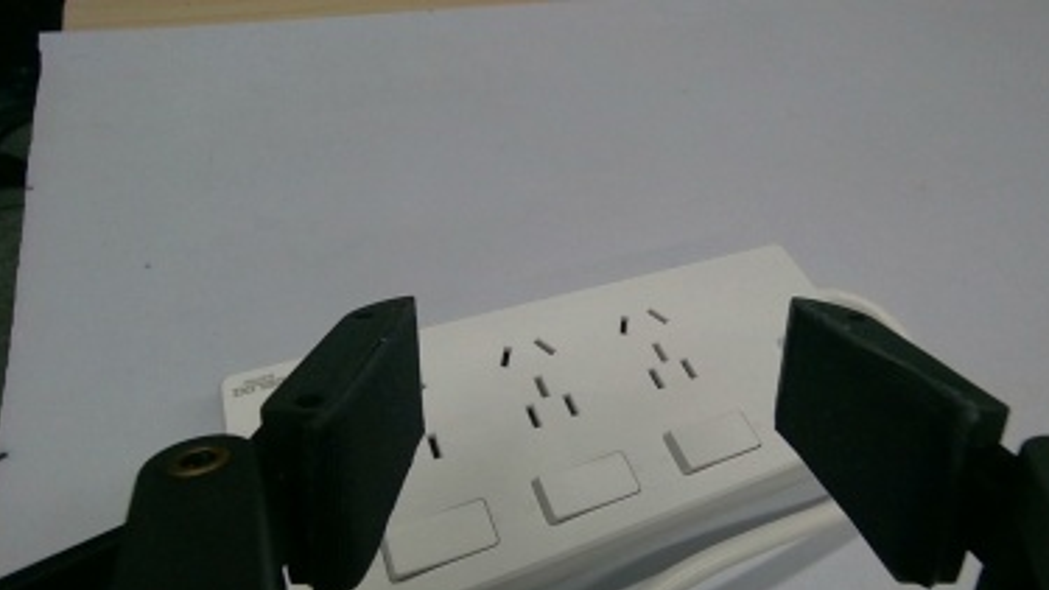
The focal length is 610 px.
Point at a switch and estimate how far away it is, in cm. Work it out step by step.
Pixel: (574, 490)
Edges: (540, 503), (631, 468)
Span in the image = sqrt((631 - 540)**2 + (503 - 468)**2) = 97 px
Real span ~ 2.9 cm
Distance from the camera = focal length * real span / span in the image = 610 * 2.9 / 97 = 18.2 cm
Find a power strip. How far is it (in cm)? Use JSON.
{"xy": [602, 451], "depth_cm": 18.4}
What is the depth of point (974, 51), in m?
0.434
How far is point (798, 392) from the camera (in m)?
0.101
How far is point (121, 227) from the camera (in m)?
0.244
